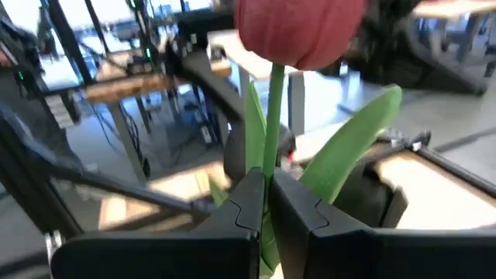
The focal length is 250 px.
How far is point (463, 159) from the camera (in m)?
1.765
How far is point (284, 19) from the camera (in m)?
0.079
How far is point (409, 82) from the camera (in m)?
0.216
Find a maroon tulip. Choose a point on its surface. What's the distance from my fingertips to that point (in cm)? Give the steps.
Where the fingertips would meet: pixel (271, 180), depth ≈ 10.9 cm
Maroon tulip: pixel (298, 32), depth ≈ 8.0 cm
Forward = object depth - fingertip depth = 8.0 - 10.9 = -2.9 cm
Right of the fingertips ≈ 0.6 cm
Down from the fingertips ≈ -5.2 cm
Distance = sqrt(forward^2 + right^2 + down^2) = sqrt((-2.9)^2 + 0.6^2 + (-5.2)^2) = 6.0 cm
